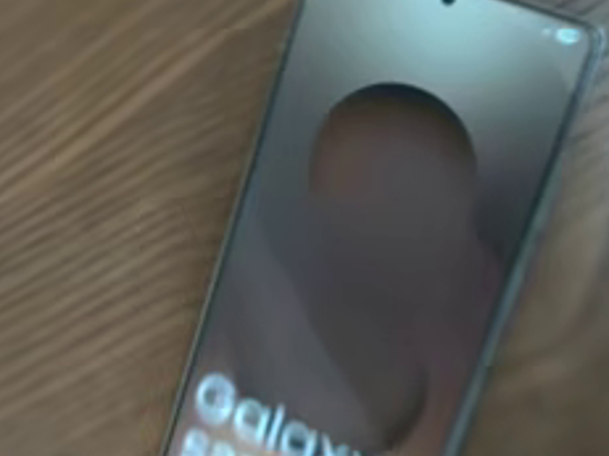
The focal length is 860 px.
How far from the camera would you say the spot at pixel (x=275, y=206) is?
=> 23.6 cm
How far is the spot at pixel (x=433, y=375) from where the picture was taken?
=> 22.5 cm
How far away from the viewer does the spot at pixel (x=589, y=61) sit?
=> 19.7 cm
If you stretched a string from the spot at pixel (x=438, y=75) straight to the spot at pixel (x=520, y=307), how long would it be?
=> 6.5 cm
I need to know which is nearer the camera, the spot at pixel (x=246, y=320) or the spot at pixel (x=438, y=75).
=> the spot at pixel (x=438, y=75)
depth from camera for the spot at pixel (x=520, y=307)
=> 22.3 cm
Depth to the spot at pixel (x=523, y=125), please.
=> 20.5 cm
